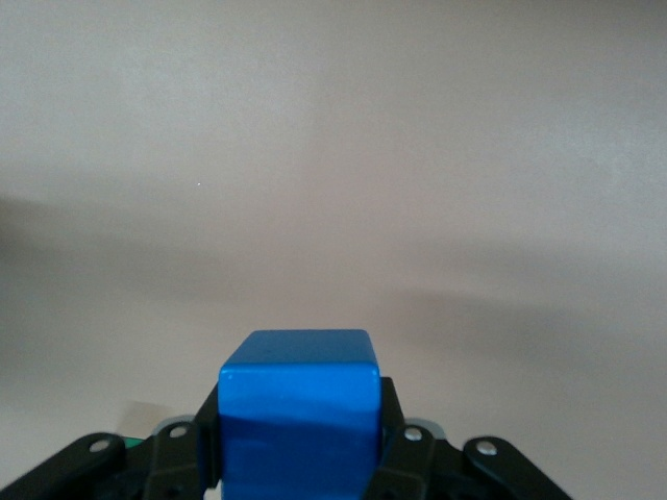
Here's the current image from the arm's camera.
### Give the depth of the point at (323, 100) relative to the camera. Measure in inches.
15.4

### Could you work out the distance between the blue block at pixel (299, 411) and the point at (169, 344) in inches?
15.4

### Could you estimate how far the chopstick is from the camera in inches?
chopstick not visible

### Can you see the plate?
no

